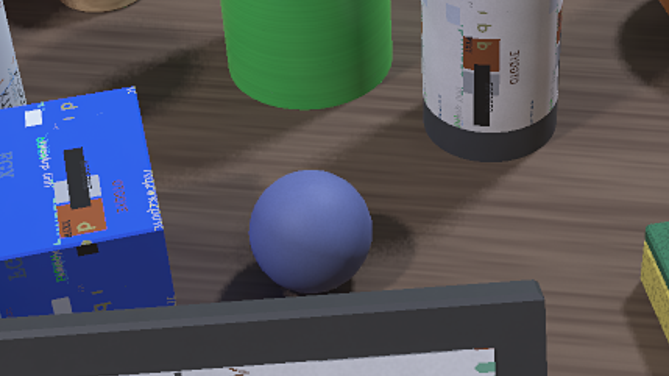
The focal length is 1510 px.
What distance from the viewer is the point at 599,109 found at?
604mm

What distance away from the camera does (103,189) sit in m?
0.481

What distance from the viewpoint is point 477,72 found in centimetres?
55.5

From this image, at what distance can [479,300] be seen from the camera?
10.01 inches

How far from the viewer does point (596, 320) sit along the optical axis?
51.7cm

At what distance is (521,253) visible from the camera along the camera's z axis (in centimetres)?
54.4
